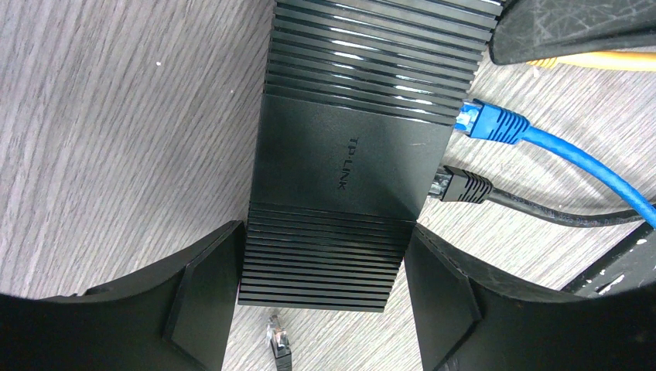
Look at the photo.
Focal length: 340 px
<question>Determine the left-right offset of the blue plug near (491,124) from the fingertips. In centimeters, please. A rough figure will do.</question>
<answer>6 cm right</answer>
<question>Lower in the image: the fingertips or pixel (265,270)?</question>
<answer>pixel (265,270)</answer>
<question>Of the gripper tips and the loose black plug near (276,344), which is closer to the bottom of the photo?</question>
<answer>the loose black plug near (276,344)</answer>
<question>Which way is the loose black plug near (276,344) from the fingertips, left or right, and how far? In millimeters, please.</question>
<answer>24 mm left</answer>
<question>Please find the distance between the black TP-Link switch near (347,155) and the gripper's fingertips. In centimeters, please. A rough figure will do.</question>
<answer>5 cm</answer>
